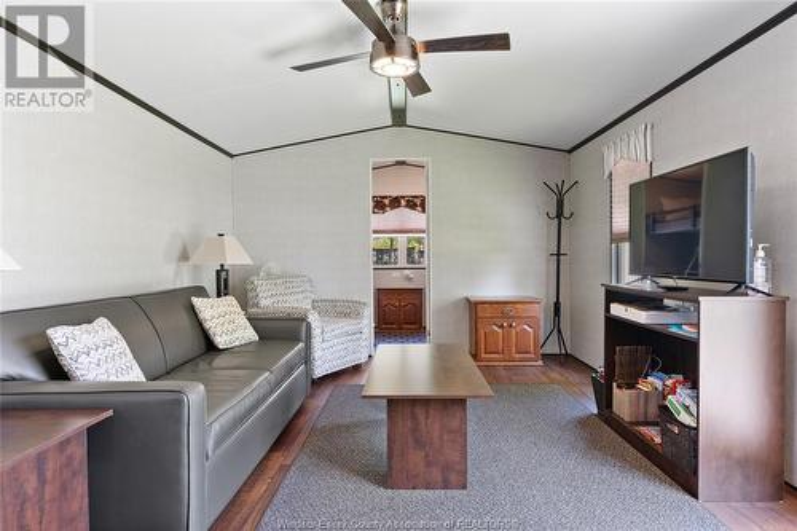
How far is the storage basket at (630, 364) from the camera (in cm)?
308.8
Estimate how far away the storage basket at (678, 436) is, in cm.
229.7
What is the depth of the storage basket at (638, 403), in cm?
288.1
